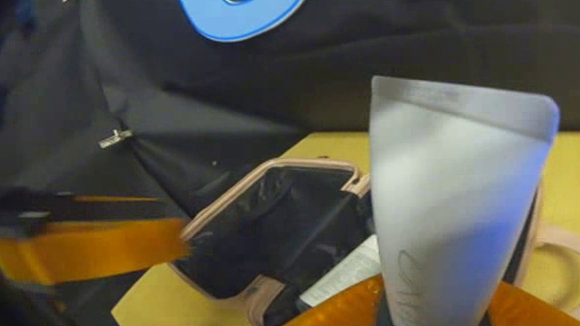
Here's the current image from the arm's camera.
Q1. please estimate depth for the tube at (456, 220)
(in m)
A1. about 0.053 meters

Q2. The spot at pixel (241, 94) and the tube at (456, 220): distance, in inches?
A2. about 24.2 inches

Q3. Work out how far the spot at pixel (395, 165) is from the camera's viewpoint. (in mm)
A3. about 61 millimeters

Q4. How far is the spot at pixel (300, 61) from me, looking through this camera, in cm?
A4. about 49.9 centimeters

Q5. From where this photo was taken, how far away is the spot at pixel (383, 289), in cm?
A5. about 11.8 centimeters

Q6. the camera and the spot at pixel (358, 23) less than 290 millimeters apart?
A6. no

